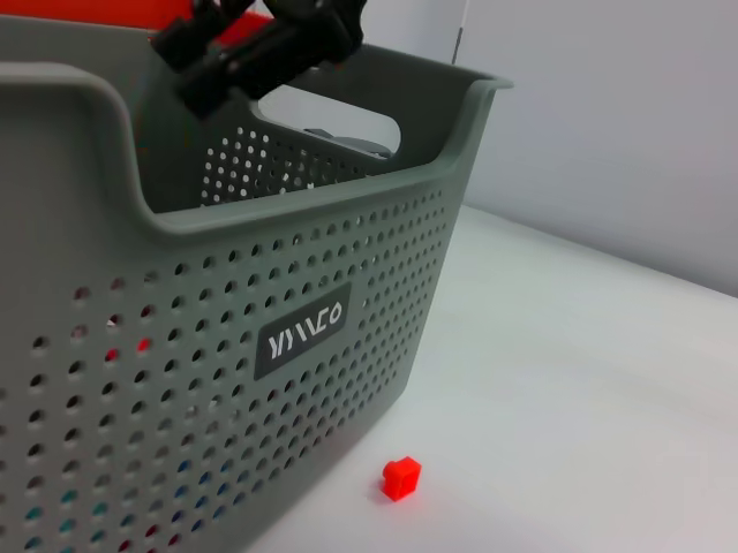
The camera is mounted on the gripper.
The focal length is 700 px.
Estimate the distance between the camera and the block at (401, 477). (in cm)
33.9
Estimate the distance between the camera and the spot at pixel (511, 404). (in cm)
45.0
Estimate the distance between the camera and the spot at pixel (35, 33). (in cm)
39.5
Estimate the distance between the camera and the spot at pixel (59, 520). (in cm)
19.0
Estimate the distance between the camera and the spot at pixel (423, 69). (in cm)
40.3
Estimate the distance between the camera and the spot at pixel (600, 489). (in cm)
38.4
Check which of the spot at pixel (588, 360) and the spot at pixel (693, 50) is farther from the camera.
spot at pixel (693, 50)
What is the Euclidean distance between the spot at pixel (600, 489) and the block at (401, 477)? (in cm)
12.0
